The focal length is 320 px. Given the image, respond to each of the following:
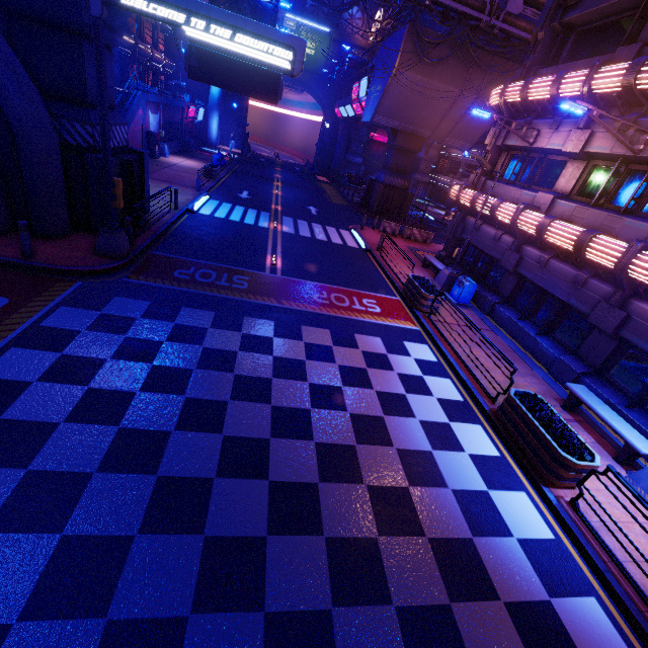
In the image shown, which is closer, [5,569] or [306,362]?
[5,569]

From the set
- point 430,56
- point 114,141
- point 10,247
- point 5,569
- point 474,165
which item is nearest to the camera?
point 5,569

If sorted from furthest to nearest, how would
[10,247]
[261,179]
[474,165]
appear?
[474,165]
[261,179]
[10,247]

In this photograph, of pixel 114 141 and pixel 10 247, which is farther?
pixel 114 141

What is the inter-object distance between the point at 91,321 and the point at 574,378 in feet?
47.5

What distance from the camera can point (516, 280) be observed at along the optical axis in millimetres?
14383

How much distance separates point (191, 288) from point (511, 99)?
16464 millimetres

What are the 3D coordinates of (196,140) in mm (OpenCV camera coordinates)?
(-17943, -25949, 45750)

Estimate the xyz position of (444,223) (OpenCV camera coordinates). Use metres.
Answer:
(14.61, -12.17, 39.12)

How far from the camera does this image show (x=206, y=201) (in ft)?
68.0

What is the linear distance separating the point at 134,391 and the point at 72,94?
426 inches

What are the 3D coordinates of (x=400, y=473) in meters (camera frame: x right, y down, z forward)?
(1.55, 3.02, 6.56)

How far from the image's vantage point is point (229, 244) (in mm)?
15250

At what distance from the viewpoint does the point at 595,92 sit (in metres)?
11.0

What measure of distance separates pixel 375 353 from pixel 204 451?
233 inches

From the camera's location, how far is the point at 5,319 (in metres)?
7.46

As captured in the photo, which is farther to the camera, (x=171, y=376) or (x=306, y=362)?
(x=306, y=362)

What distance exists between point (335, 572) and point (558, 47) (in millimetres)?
21025

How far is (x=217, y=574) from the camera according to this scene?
439 cm

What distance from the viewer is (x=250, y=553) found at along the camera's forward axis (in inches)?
185

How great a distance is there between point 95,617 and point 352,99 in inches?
1753

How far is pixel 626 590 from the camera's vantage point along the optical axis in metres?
5.43

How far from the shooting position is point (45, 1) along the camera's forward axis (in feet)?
30.5
